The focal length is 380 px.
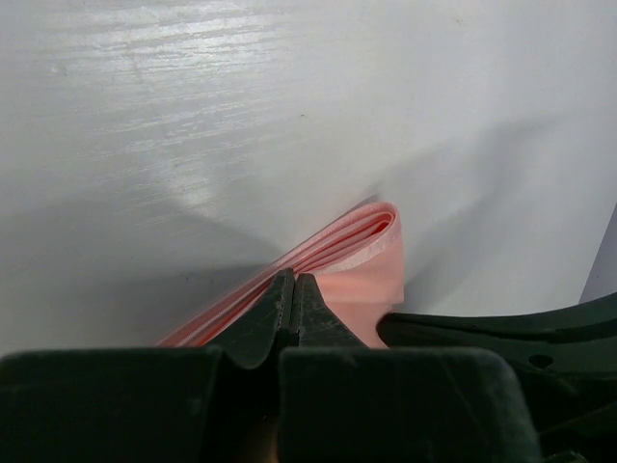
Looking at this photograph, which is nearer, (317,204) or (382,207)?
(317,204)

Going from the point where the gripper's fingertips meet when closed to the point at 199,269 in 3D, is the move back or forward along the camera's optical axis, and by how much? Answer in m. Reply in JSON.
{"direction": "back", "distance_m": 0.021}

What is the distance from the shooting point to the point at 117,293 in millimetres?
113

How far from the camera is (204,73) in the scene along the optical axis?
0.107m

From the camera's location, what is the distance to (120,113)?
0.318ft

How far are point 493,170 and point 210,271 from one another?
19.8 cm

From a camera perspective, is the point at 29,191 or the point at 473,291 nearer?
the point at 29,191

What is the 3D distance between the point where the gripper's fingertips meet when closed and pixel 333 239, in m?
0.025

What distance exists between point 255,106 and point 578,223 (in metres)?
0.453

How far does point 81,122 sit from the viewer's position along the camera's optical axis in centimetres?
9.2

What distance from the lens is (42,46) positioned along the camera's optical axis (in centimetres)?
8.3

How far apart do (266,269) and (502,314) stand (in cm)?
30.7

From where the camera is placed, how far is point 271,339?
0.269 ft

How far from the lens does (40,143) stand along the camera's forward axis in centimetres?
8.9

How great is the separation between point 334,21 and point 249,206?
70mm

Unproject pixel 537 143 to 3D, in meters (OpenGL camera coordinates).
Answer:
(0.166, 0.069, -0.274)

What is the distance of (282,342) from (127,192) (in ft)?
0.205

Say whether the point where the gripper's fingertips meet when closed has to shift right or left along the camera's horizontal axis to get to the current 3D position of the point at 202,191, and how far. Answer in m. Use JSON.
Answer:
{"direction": "left", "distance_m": 0.029}

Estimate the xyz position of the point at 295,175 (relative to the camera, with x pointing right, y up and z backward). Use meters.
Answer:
(-0.006, 0.023, -0.141)

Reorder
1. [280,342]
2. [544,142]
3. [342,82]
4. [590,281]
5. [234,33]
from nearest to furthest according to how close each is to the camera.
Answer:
[280,342] → [234,33] → [342,82] → [544,142] → [590,281]

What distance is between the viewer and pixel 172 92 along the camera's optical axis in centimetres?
10.3

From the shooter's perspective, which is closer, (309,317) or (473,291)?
(309,317)

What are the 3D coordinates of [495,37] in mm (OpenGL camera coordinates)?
(95, 103, -192)

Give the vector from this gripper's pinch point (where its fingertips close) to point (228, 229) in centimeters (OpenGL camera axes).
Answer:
(-2.3, 1.9, 1.9)

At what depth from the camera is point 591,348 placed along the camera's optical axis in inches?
5.86

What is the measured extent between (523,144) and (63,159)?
27.0 cm

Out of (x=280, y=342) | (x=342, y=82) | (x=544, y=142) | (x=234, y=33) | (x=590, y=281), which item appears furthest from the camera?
(x=590, y=281)
